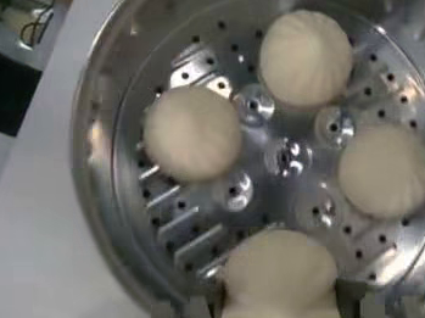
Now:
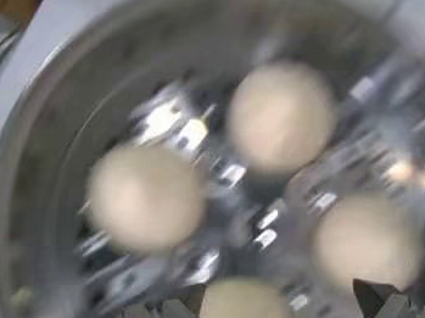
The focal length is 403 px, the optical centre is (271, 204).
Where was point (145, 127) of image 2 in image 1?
[187, 74]
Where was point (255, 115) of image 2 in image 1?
[282, 57]
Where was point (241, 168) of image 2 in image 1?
[272, 106]
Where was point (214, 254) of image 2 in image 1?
[251, 182]
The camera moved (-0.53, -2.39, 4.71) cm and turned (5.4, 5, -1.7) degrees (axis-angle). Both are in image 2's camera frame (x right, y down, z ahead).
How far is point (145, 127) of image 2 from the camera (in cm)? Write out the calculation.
Same point in image 1: (187, 74)
Lens distortion: small
Corrected for the turn = (187, 74) rotated by (-5.4, -5, 1.7) degrees = (156, 110)
Disparity in y = 110 − 127 = -17 px
Pixels from centre = 110 − 204 = -94 px
Depth = (focal length × move down − pixels from centre × move ahead) ÷ disparity = (403 × (-2.39) − (-94) × 4.71) ÷ (-17) = (-963.17 − (-442.74)) ÷ (-17) = -520.43 ÷ (-17) = 30.6 cm
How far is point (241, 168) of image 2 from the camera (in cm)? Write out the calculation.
Same point in image 1: (272, 106)
Lens distortion: small
Corrected for the turn = (272, 106) rotated by (-5.4, -5, 1.7) degrees = (239, 145)
Disparity in y = 145 − 168 = -23 px
Pixels from centre = 145 − 204 = -59 px
Depth = (focal length × move down − pixels from centre × move ahead) ÷ disparity = (403 × (-2.39) − (-59) × 4.71) ÷ (-23) = (-963.17 − (-277.89)) ÷ (-23) = -685.28 ÷ (-23) = 29.8 cm
